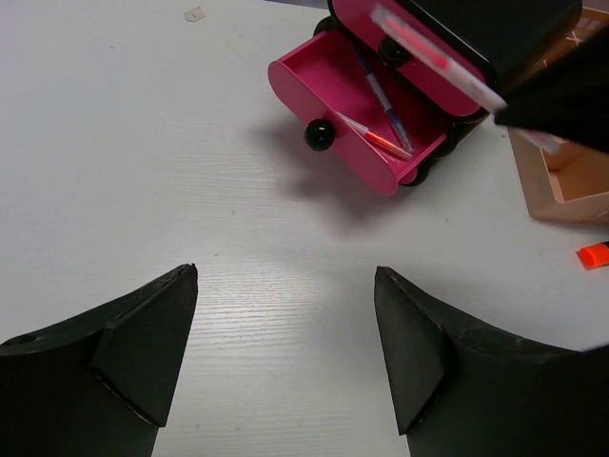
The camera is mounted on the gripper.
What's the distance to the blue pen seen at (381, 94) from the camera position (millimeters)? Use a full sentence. The blue pen seen at (381, 94) is at a depth of 402 millimeters.
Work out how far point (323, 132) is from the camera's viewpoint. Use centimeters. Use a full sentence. The camera sees point (323, 132) at a depth of 35.5 centimeters.
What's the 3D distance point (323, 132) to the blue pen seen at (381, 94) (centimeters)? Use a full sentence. The vector from point (323, 132) to the blue pen seen at (381, 94) has a length of 9.8 centimeters.
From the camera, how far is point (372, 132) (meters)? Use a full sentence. Point (372, 132) lies at roughly 0.388 meters from the camera.
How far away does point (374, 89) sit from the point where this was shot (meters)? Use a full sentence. From the lens, point (374, 89) is about 0.406 meters away.
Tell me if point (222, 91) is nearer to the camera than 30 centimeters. no
